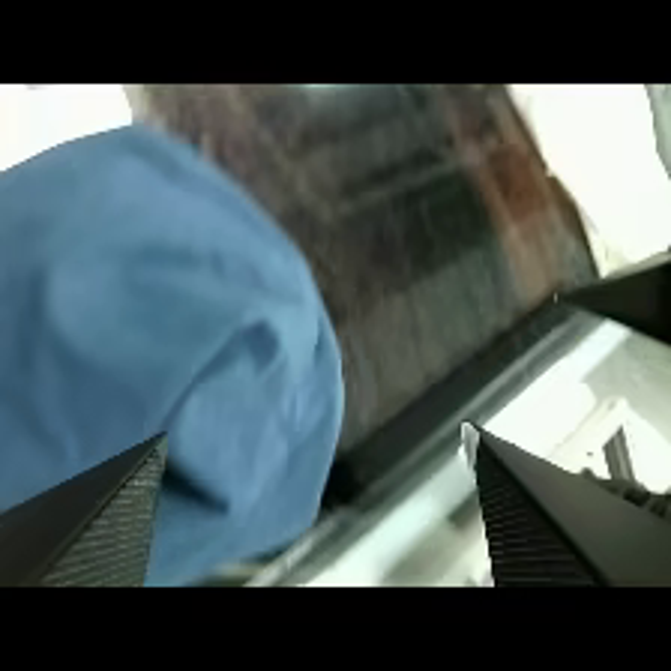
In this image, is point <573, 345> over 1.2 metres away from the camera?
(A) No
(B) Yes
A

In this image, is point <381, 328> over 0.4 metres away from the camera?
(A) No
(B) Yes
B

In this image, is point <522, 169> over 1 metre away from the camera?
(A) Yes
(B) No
B

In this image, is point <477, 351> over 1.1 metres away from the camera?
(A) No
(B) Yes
A

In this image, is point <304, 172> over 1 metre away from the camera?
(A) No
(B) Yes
A

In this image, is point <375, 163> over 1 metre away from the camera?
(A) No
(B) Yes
A

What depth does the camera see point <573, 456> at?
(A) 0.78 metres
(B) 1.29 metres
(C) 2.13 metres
A

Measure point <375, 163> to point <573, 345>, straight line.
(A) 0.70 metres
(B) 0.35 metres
B

